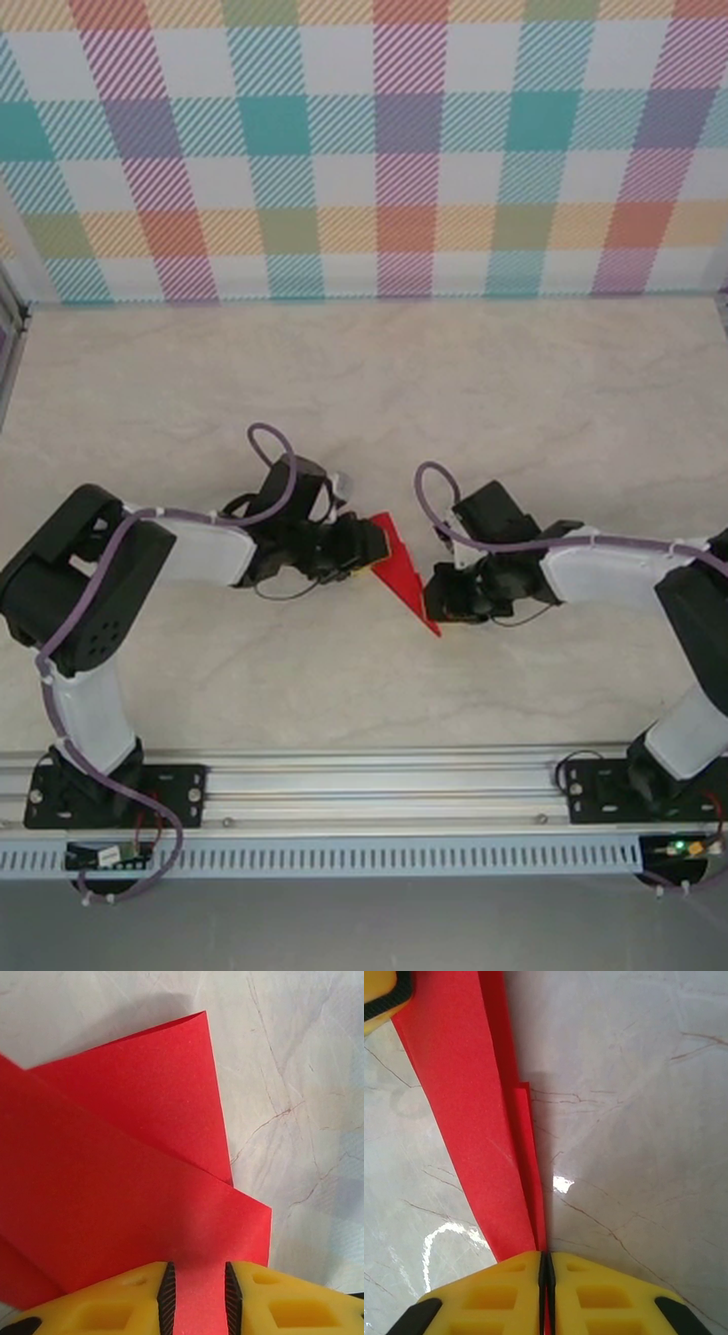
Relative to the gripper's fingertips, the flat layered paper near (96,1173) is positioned 0.8 in left, 1.4 in up and 0.2 in back.
